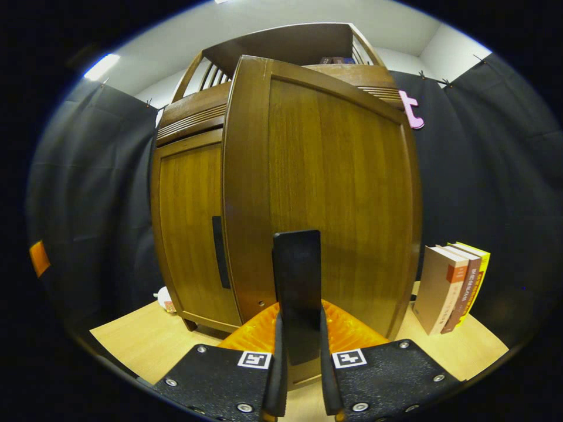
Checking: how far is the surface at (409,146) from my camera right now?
About 25.6 centimeters.
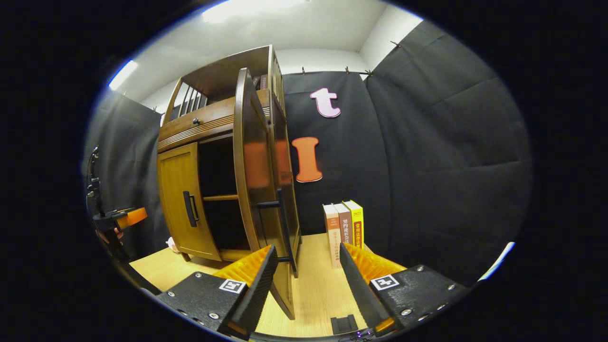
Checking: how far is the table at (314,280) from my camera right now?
About 44.0 centimeters.
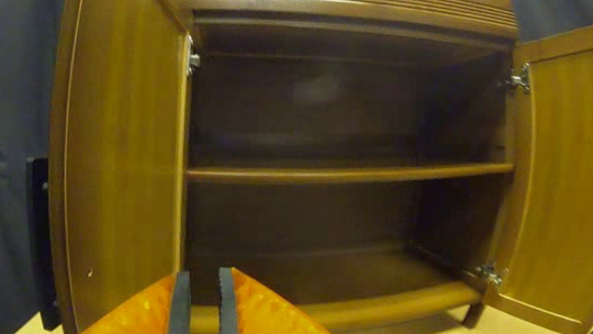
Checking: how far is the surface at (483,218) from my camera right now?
About 65.2 centimeters.
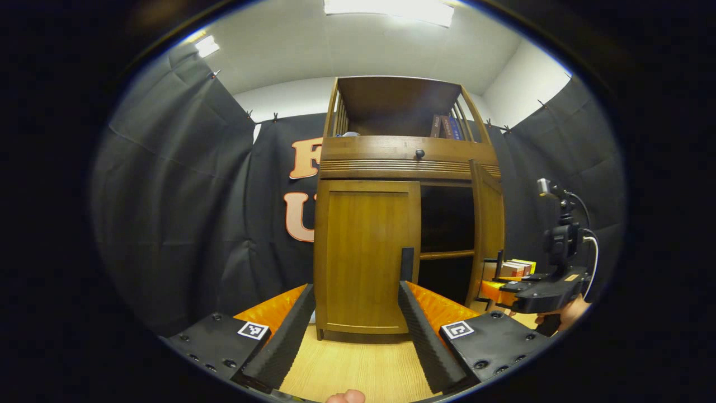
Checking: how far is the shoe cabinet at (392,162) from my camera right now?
About 49.6 centimeters.
